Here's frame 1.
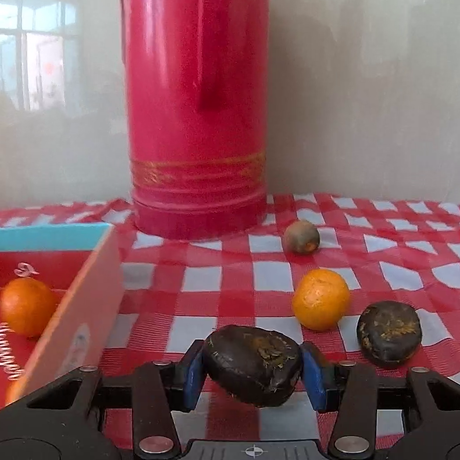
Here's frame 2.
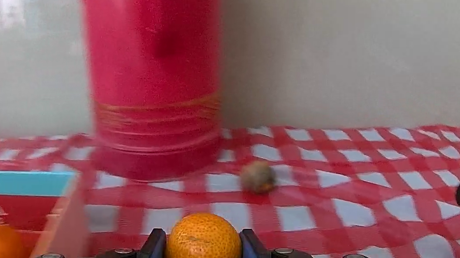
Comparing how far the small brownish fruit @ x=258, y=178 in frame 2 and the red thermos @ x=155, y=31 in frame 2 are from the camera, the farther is the small brownish fruit.
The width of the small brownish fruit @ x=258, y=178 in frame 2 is 3.4 cm.
